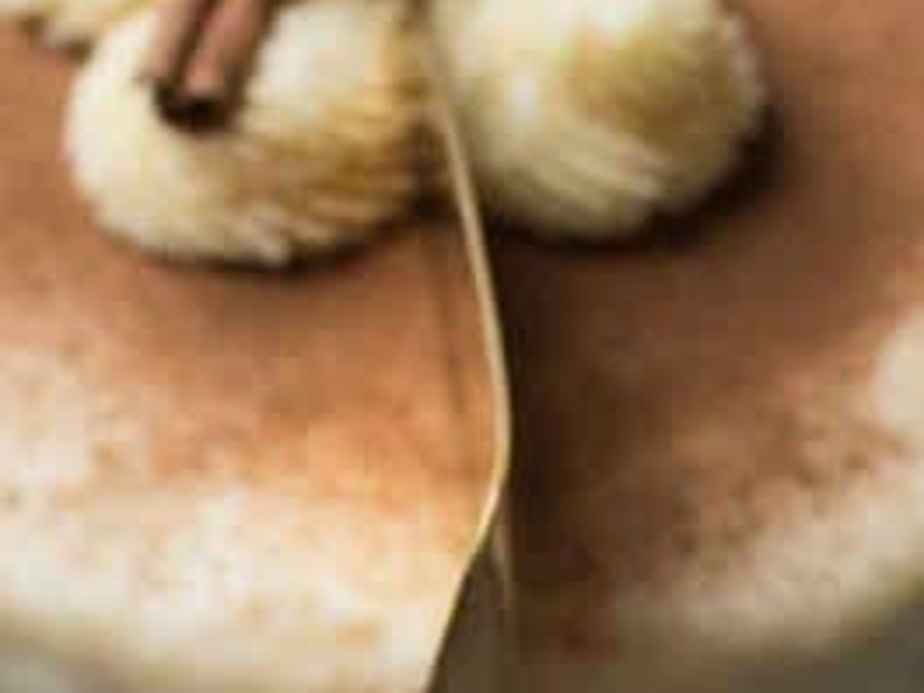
the piped frosting swirl seen at (274, 145) length: 4.4 centimeters
the round cake camera range: 67.1 centimeters
point-to-point distance the round cake seen at (302, 449)–the piped frosting swirl seen at (274, 145): 3.9 centimeters
